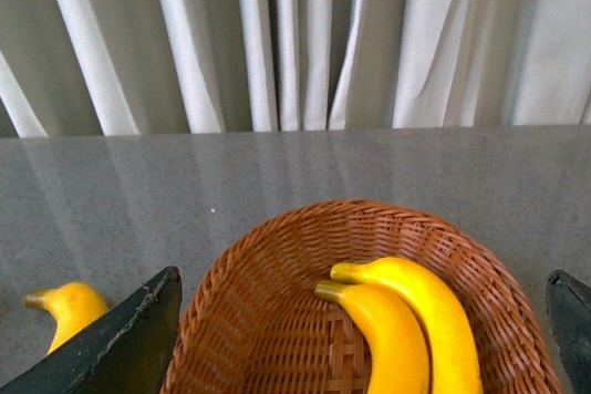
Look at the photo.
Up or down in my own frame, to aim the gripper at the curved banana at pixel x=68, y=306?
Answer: down
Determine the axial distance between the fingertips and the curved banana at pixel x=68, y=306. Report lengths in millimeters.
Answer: about 181 mm
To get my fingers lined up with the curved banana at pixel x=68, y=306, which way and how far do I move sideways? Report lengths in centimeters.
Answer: left by 22 cm
